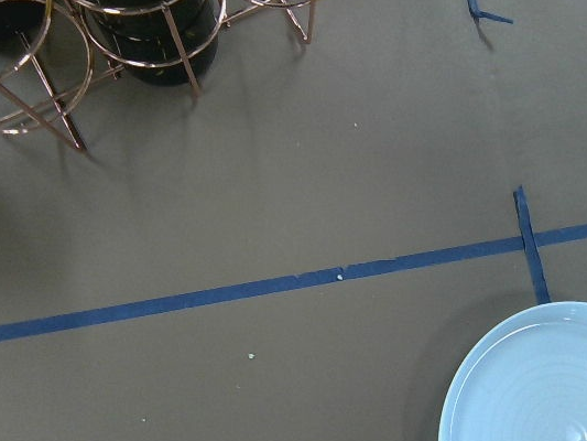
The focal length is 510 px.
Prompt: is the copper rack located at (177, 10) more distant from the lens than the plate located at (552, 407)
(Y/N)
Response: N

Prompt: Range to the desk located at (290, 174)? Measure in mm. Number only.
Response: 350

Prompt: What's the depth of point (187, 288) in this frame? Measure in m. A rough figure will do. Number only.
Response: 0.33

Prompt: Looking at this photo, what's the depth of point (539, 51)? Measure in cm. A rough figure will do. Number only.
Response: 37

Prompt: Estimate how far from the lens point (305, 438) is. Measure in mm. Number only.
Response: 322

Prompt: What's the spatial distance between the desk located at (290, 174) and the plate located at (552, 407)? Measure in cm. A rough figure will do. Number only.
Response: 23

